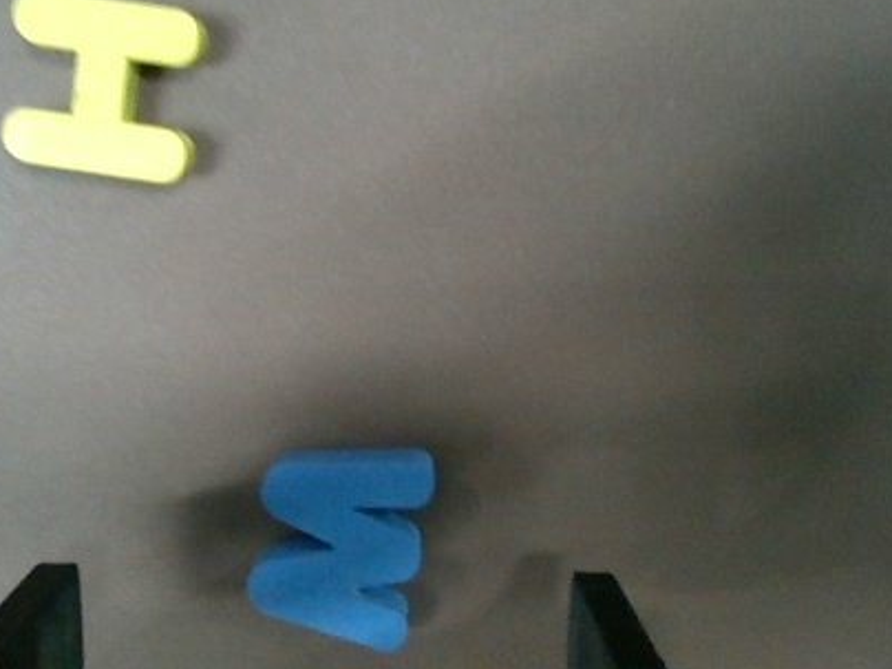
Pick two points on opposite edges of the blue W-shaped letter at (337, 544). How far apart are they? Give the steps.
Real span: about 3.6 cm
Opposite edges: (322, 633), (354, 450)
Span in the image = sqrt((354 - 322)^2 + (633 - 450)^2) = 186 px
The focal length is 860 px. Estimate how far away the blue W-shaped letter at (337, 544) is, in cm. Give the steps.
Depth = focal length * real span / span in the image = 860 * 3.6 / 186 = 16.6 cm
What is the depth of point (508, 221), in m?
0.157
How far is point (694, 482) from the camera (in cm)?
16.4
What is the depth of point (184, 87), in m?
0.153
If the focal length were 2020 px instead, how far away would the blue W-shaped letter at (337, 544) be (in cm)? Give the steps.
Depth = focal length * real span / span in the image = 2020 * 3.6 / 186 = 39.1 cm
